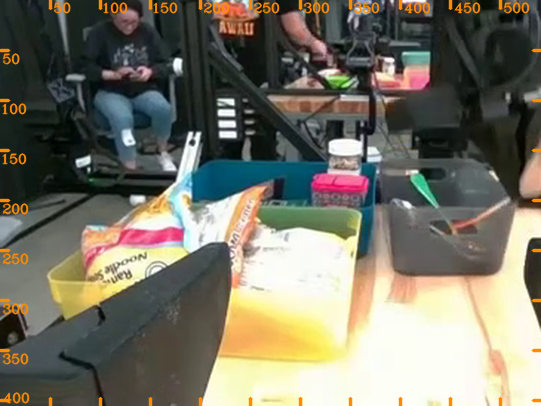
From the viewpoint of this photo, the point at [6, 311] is 41 centimeters away.
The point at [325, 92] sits 181 centimeters from the camera.
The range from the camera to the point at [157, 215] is 57 centimeters.
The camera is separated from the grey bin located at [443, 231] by 47 centimeters.
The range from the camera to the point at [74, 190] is 88 centimeters.
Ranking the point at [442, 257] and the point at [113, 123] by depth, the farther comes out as the point at [113, 123].
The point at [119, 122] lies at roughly 337 centimeters from the camera.
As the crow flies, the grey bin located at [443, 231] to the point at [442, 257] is 3 centimeters.
